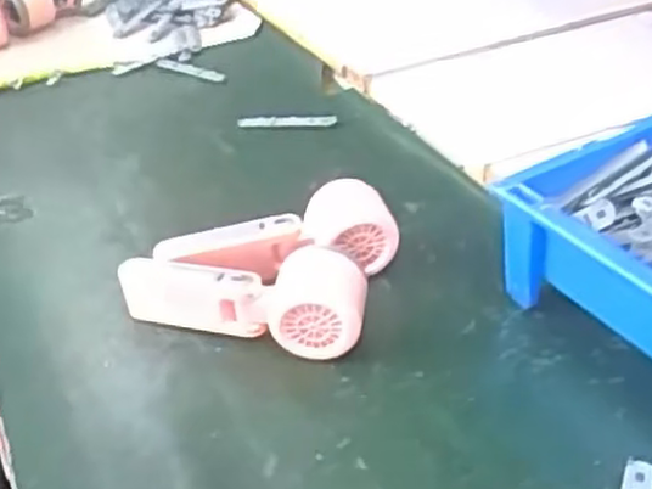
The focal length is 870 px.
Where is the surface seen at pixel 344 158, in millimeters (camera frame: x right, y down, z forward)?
(16, -77, 806)

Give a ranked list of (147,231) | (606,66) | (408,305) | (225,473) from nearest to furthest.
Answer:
(225,473)
(408,305)
(147,231)
(606,66)

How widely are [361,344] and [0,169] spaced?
42.0cm

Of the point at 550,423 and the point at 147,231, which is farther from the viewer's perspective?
the point at 147,231

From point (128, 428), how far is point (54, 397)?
0.069 meters

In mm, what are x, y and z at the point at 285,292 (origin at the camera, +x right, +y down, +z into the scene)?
(-26, 31, 550)

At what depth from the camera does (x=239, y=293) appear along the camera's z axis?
0.555 metres

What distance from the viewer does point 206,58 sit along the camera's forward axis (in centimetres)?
103.3

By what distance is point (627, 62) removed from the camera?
945 millimetres

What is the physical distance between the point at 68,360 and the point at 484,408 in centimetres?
27.5

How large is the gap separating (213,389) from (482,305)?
193mm

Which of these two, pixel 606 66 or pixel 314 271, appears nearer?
pixel 314 271

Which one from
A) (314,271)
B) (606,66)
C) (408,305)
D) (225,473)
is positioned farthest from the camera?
(606,66)

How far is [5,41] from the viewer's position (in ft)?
3.736

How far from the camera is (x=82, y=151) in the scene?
824mm

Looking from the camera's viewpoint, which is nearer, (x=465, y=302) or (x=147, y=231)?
(x=465, y=302)

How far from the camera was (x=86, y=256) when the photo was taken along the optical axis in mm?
675

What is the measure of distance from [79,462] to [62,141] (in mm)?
432

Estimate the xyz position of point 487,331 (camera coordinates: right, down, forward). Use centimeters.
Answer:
(10.4, 5.7, 57.7)

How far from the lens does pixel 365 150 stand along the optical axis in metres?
0.802

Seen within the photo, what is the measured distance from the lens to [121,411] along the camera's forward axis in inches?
20.79

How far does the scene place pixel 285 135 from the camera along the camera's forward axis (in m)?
0.853

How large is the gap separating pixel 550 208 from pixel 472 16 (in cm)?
87.7
